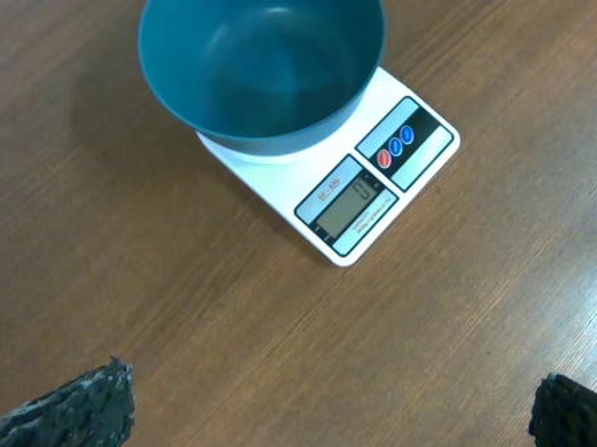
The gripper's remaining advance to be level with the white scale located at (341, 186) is 26.3 centimetres.
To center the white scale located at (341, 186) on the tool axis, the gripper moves 0.1 centimetres right and 4.2 centimetres down.
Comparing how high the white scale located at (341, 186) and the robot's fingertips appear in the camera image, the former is higher.
